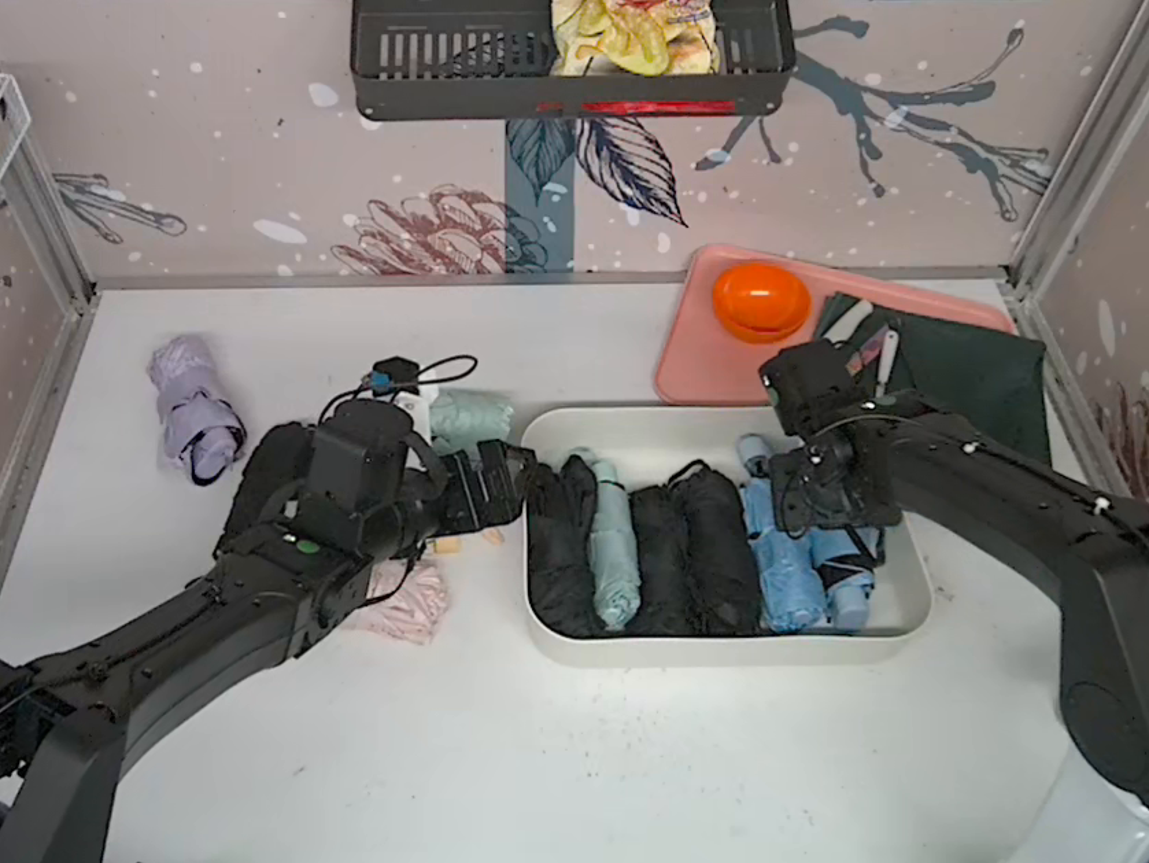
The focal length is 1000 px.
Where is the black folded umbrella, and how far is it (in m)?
(672, 567), 0.924 m
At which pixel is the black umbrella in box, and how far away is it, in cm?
(558, 549), 92.6 cm
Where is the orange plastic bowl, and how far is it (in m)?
(753, 305), 1.150 m
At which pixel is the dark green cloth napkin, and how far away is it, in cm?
(997, 382), 110.5 cm
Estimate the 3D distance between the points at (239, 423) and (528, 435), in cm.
30.7
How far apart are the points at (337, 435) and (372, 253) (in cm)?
62.0
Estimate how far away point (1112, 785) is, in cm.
50.9
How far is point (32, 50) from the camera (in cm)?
103.2
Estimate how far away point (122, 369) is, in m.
1.157
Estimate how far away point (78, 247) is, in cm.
123.7
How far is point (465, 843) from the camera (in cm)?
82.7
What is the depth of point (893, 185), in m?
1.208
